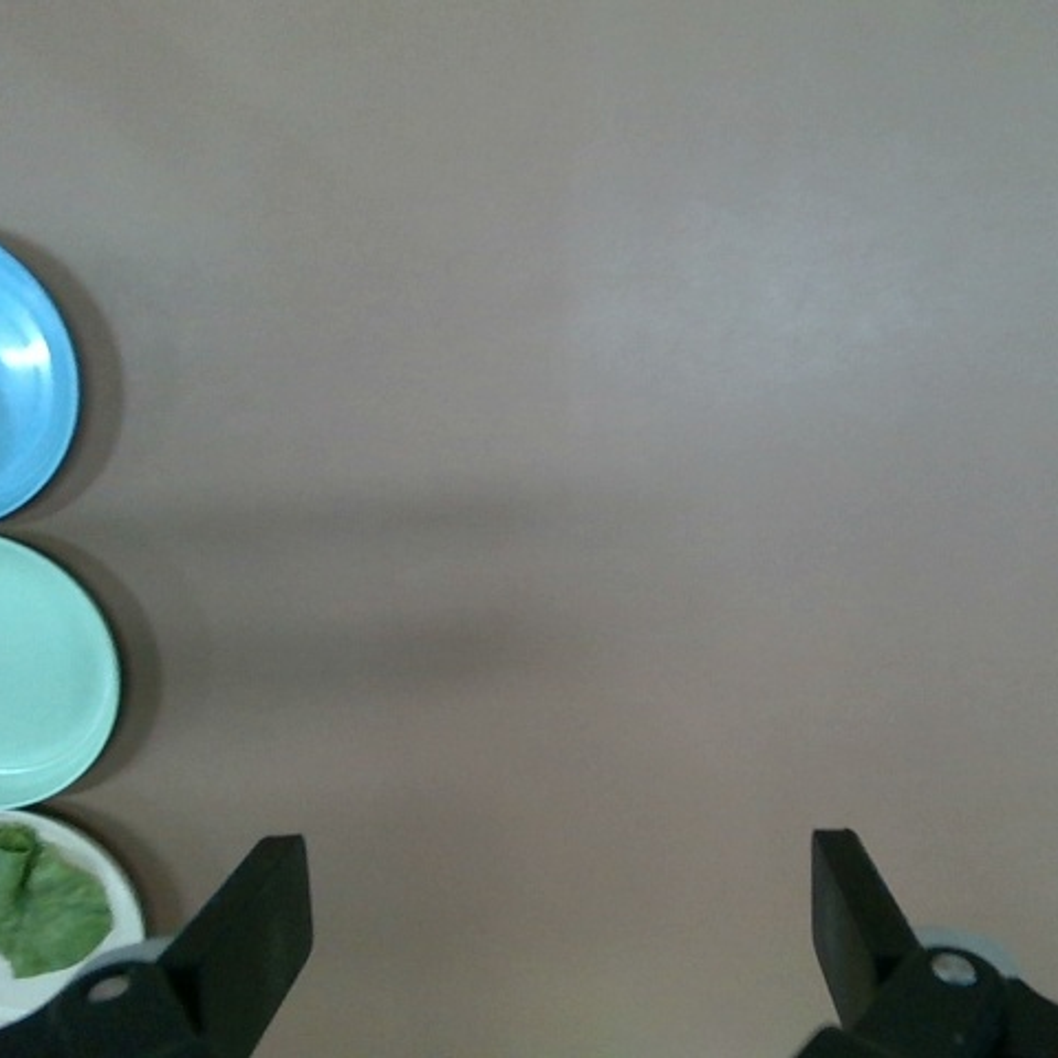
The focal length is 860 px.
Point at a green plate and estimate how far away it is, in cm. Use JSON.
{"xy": [14, 666], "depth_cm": 59.1}
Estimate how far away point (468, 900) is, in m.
0.627
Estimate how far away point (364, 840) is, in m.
0.619
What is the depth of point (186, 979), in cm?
11.2
